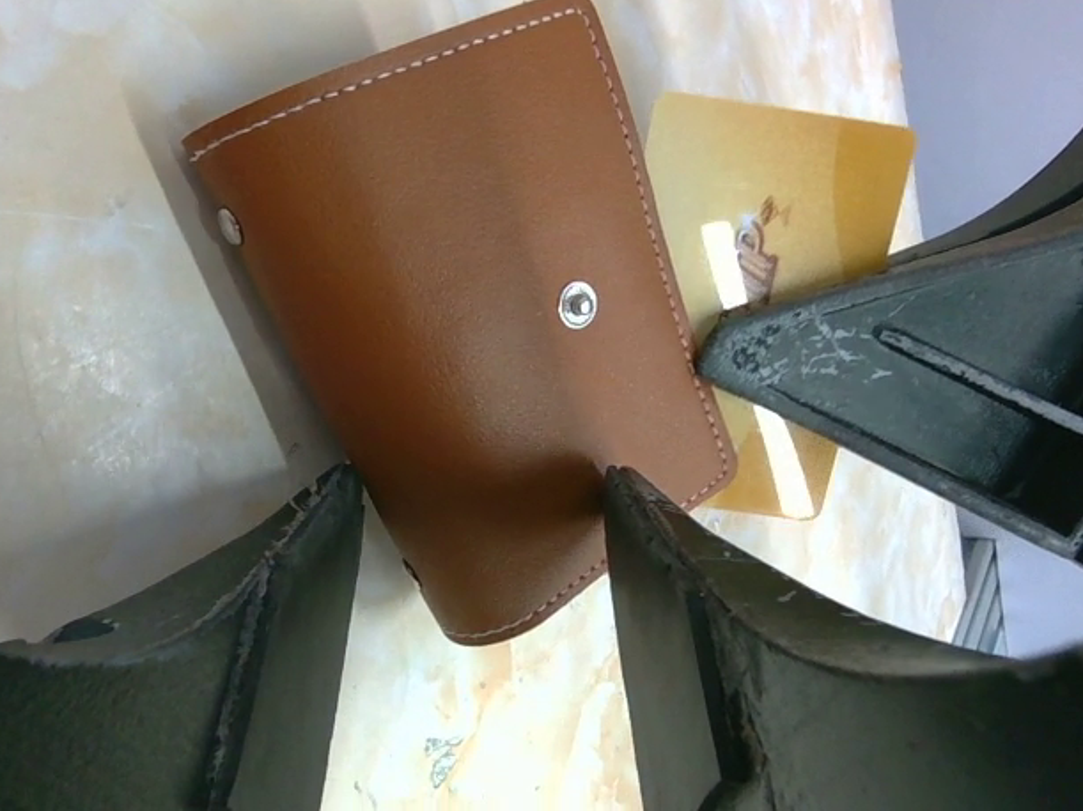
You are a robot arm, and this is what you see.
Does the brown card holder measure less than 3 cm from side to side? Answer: No
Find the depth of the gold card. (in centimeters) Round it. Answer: 15 cm
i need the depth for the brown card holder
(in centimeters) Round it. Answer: 12 cm
